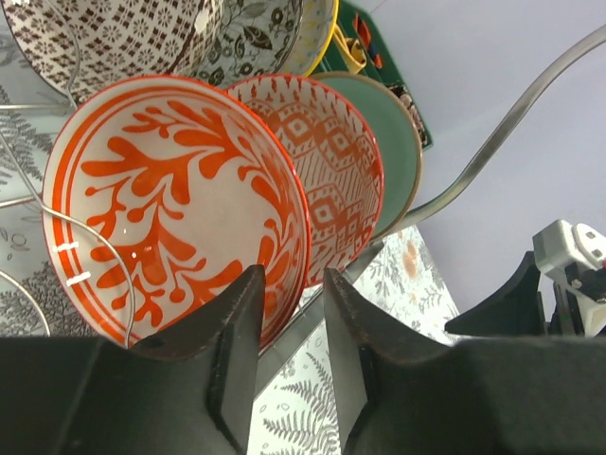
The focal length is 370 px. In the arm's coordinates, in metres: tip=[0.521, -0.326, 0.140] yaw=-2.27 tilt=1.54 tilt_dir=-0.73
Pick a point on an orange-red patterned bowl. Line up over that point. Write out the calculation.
Orange-red patterned bowl: at (327, 137)
Where the gripper would land: (292, 275)
Error right in the image ≈ 0.026 m
Error up in the image ≈ 0.106 m
Image right, in the arm's axes = (cos(yaw), sin(yaw)) = (cos(-2.27), sin(-2.27)) = (-0.644, -0.765)
Image up, in the arm's axes = (-sin(yaw), cos(yaw)) = (0.765, -0.644)
Move = error right · image right + error up · image up = 0.026 · (-0.644, -0.765) + 0.106 · (0.765, -0.644) = (0.064, -0.088) m
New position = tip + move = (0.521, -0.326) + (0.064, -0.088) = (0.585, -0.414) m
Length of the move = √(0.064² + (-0.088)²) = 0.109 m
Lined up to begin with (within 0.02 m)? 0.109 ≥ 0.02, so no
